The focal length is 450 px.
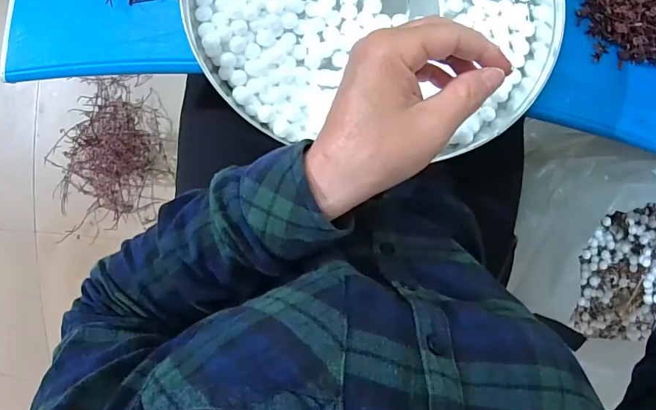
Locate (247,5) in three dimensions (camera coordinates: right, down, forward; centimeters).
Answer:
(-6.2, -15.6, 32.3)

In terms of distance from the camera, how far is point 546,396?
18.0 cm

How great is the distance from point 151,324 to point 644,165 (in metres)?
0.484

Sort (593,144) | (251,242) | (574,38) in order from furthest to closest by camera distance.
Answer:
(593,144) > (574,38) > (251,242)

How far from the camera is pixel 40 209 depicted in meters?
1.070

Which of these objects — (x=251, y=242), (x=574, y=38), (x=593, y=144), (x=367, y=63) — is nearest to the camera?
(x=367, y=63)

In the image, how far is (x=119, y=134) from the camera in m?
1.014

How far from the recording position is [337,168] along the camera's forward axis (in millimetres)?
229

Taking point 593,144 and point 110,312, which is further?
point 593,144

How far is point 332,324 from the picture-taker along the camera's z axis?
194 mm

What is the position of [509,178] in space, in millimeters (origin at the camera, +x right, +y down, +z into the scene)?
(220, -37, 523)

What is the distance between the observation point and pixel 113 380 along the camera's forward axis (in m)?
0.198

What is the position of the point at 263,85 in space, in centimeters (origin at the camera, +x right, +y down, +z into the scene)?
(-4.8, -9.1, 33.0)

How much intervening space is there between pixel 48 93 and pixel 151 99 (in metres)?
0.330

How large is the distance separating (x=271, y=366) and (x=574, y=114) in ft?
1.110

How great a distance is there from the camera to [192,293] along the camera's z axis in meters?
0.268

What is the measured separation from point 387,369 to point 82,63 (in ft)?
1.179

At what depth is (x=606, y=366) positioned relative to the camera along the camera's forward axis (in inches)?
20.45

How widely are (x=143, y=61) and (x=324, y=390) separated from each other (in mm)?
315

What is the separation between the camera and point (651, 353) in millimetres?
306

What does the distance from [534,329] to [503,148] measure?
1.176ft

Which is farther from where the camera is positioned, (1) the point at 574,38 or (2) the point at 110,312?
(1) the point at 574,38
